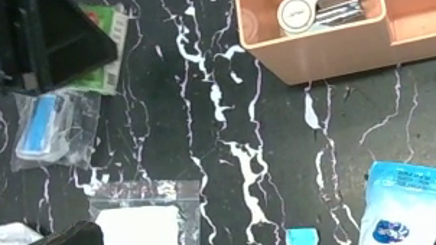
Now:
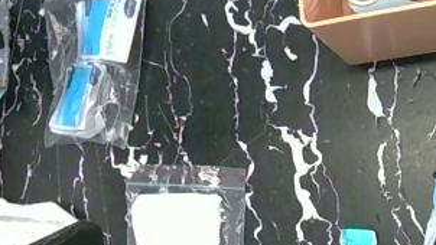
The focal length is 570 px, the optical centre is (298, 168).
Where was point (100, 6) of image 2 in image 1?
hidden
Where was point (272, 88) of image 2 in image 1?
[221, 109]
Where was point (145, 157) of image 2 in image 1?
[106, 176]
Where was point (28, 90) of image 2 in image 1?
out of view
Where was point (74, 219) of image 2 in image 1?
[40, 237]
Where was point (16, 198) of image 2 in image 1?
out of view
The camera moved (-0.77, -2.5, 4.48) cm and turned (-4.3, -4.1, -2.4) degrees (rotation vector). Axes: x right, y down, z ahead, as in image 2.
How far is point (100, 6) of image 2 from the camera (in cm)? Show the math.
Match in image 1: hidden, so can't triangulate
Estimated depth: about 40.6 cm
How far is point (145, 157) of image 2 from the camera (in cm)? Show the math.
Match in image 1: (106, 176)
Lens distortion: small
With the camera's turn undone = (106, 176) rotated by (4.3, 4.1, 2.4) degrees = (151, 126)
Parallax in y = 126 - 157 = -31 px
Pixels from centre = 126 - 168 = -42 px
Depth = (focal length * move down - pixels from centre * move ahead) / parallax = (570 * (-2.5) - (-42) * 4.48) / (-31) = (-1425 - (-188.16)) / (-31) = -1236.84 / (-31) = 39.9 cm
